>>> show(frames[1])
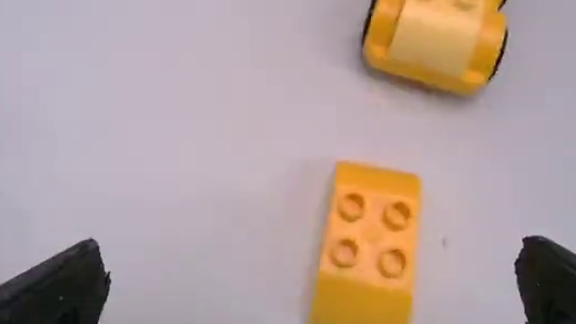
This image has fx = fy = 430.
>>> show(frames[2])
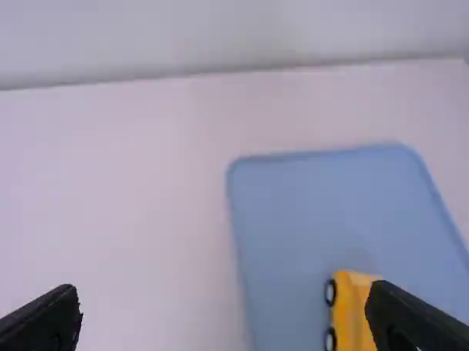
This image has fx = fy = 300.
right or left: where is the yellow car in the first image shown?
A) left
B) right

B) right

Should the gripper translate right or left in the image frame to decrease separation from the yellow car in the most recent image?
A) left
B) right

B) right

